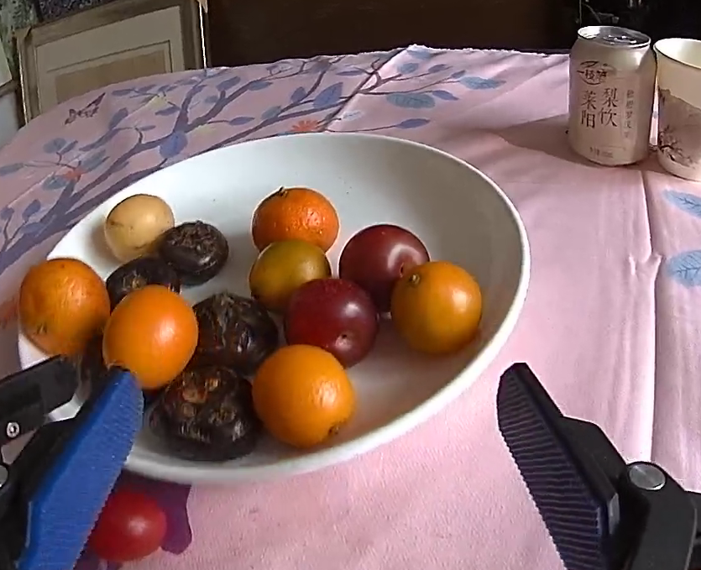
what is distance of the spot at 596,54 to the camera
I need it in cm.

28.7

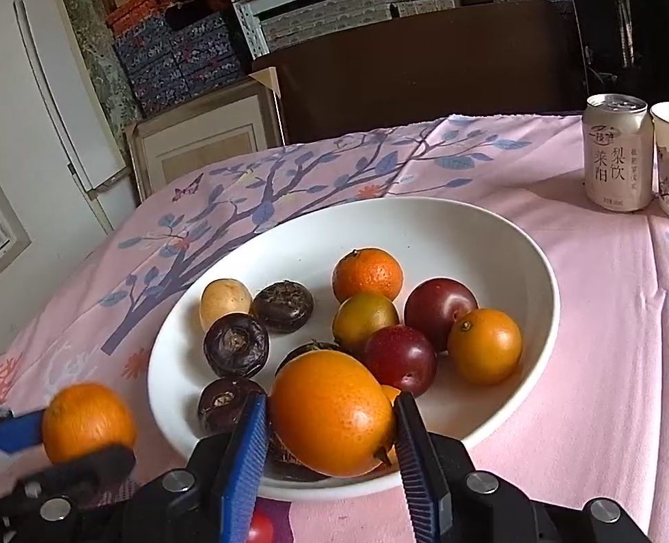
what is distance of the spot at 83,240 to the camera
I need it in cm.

131.5

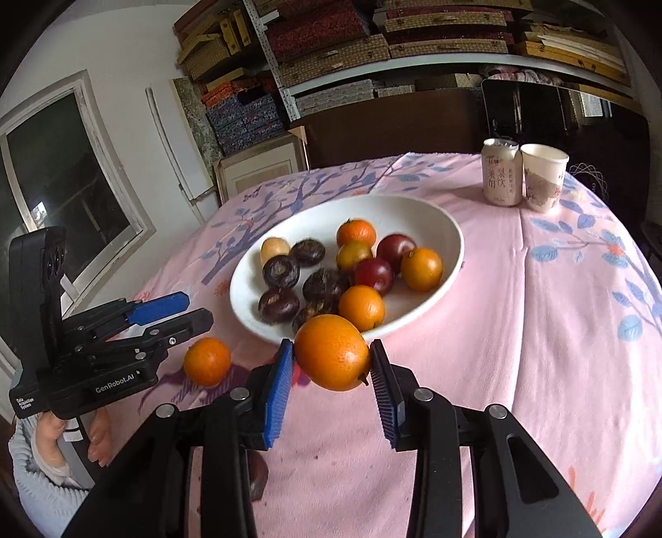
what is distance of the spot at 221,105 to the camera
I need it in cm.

118.9

